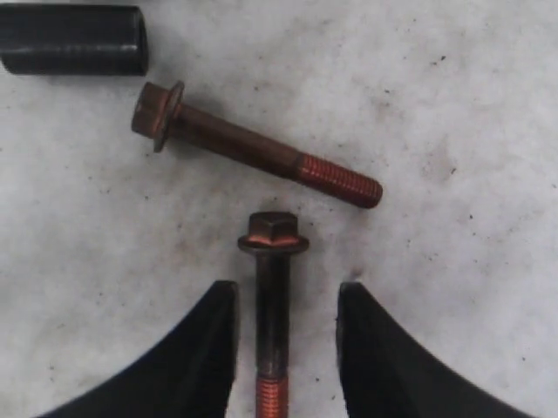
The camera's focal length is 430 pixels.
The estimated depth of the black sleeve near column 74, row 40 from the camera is 0.105 meters.
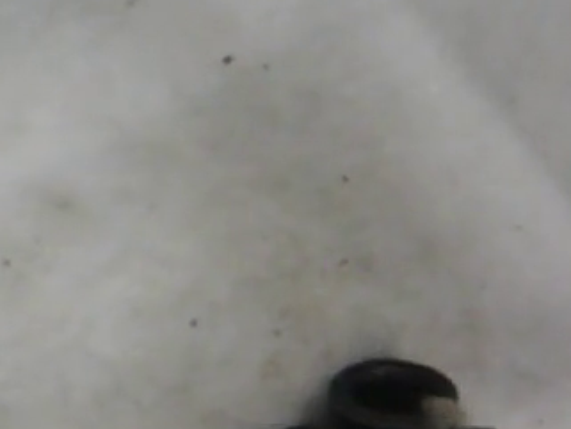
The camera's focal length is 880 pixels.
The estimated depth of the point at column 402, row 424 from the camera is 0.109 meters.
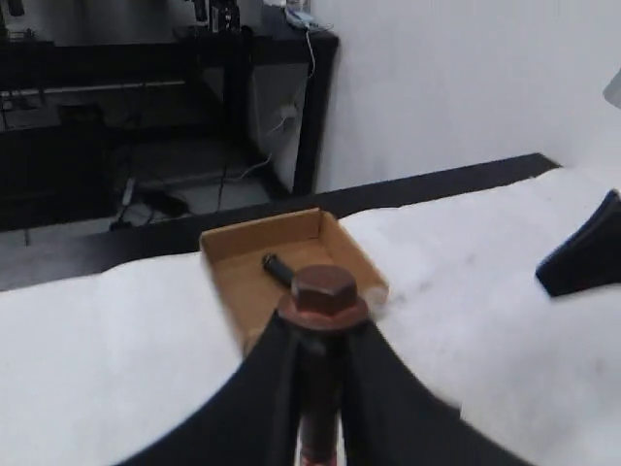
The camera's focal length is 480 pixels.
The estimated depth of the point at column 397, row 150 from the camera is 1.242 meters.
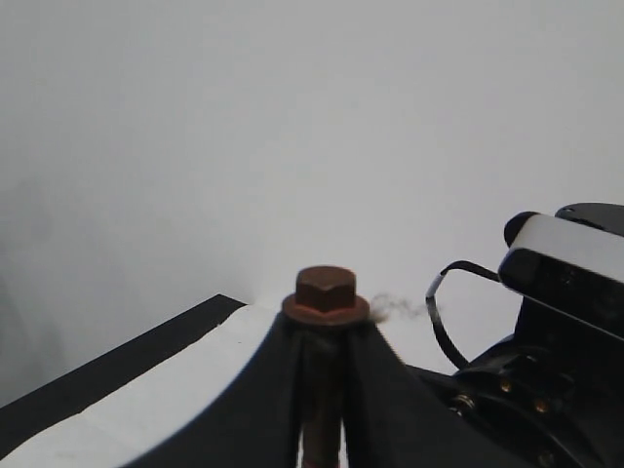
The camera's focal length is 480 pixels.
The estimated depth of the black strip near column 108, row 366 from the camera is 0.641 meters.
